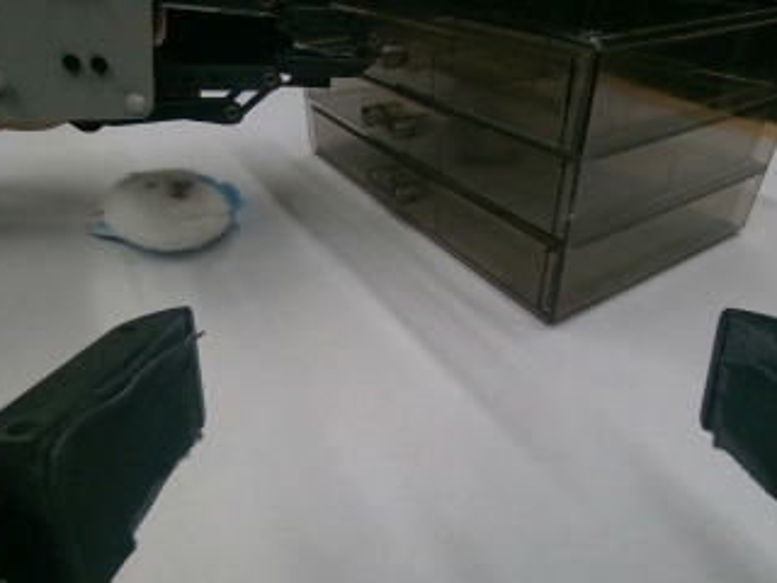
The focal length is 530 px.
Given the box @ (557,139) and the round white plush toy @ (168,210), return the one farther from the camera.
round white plush toy
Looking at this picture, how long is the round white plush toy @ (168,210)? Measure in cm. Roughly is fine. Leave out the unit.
6
